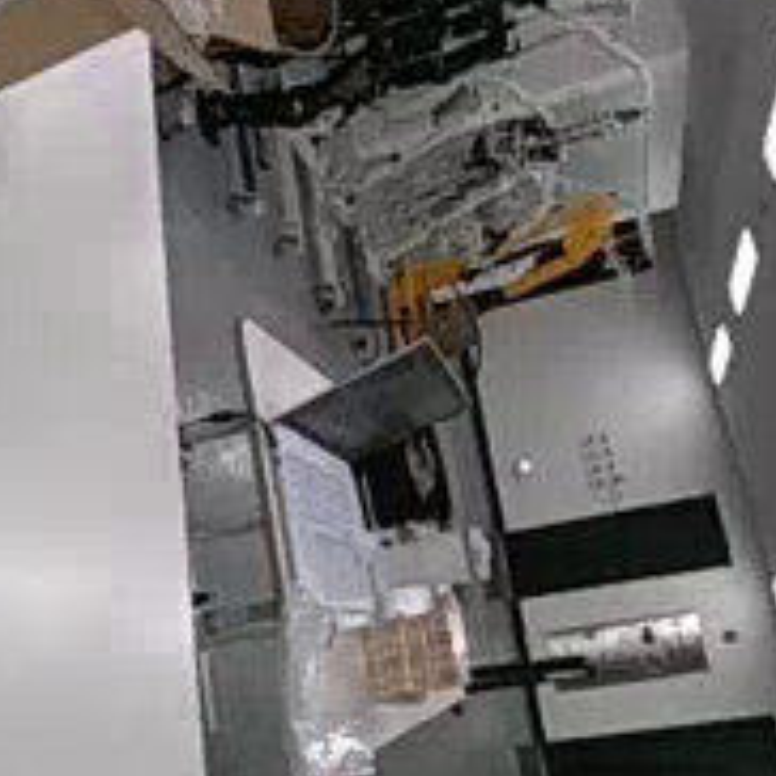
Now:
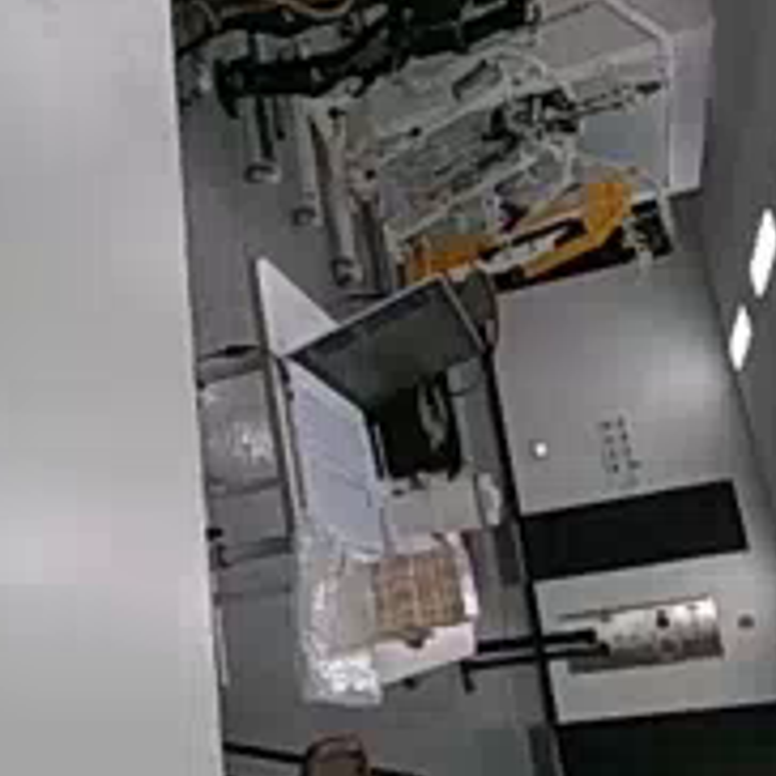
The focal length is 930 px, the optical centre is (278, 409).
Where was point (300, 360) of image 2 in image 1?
[287, 423]
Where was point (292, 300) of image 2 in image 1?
[278, 359]
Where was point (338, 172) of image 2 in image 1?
[321, 198]
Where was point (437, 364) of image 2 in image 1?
[424, 419]
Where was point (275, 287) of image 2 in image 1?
[260, 349]
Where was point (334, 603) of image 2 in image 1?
[324, 675]
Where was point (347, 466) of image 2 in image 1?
[335, 525]
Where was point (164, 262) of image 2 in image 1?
[149, 369]
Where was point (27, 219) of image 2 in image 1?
[6, 353]
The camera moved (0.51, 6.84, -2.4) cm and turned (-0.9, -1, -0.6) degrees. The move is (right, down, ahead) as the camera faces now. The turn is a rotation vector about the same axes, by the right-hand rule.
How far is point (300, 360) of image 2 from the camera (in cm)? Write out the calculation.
Match in image 1: (287, 423)
Lens distortion: small
Corrected for the turn = (287, 423) rotated by (0.9, 1, 0.6) degrees = (303, 409)
Parallax in y = 409 − 360 = 49 px
Pixels from centre = 409 − 409 = 0 px
Depth = (focal length × move down − pixels from centre × move ahead) / parallax = (930 × 6.84 − 0 × (-2.4)) / 49 = (6361.2 − 0) / 49 = 6361.2 / 49 = 129.8 cm
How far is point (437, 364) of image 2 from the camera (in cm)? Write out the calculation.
Match in image 1: (424, 419)
Lens distortion: small
Corrected for the turn = (424, 419) rotated by (0.9, 1, 0.6) degrees = (441, 406)
Parallax in y = 406 − 364 = 42 px
Pixels from centre = 406 − 409 = -3 px
Depth = (focal length × move down − pixels from centre × move ahead) / parallax = (930 × 6.84 − (-3) × (-2.4)) / 42 = (6361.2 − 7.2) / 42 = 6354 / 42 = 151.3 cm
